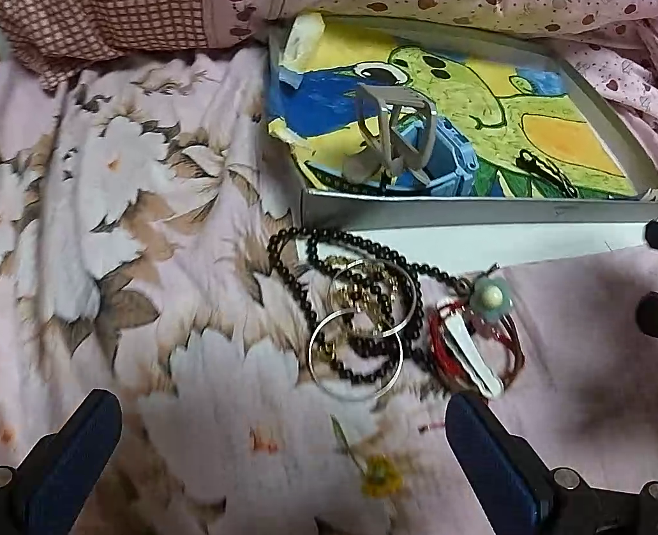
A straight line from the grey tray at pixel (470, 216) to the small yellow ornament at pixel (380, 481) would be 16.1 centimetres long.
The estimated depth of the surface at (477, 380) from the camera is 17.3 centimetres.
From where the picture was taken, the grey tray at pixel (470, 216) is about 23.2 centimetres away.
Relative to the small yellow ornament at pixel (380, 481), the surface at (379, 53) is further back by 19.9 centimetres.
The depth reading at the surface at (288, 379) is 17.4 centimetres.
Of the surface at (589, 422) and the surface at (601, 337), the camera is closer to the surface at (589, 422).
